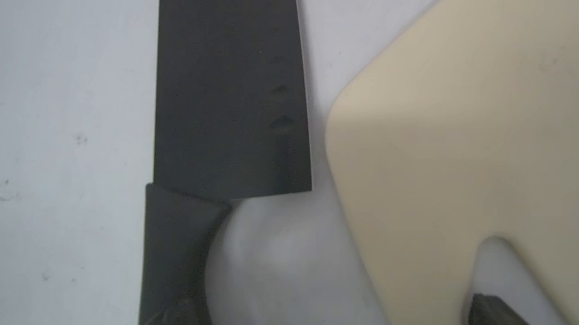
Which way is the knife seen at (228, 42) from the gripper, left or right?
Going by the photo, left.
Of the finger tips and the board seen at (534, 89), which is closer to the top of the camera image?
The board seen at (534, 89) is closer to the top edge than the finger tips.
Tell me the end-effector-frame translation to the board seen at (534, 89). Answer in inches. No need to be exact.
You'd move 3 inches to the right, 2 inches up and 1 inch forward.
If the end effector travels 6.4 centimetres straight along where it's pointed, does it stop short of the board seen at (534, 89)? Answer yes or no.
No
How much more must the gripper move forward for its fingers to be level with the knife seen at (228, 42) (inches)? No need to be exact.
3 inches more.
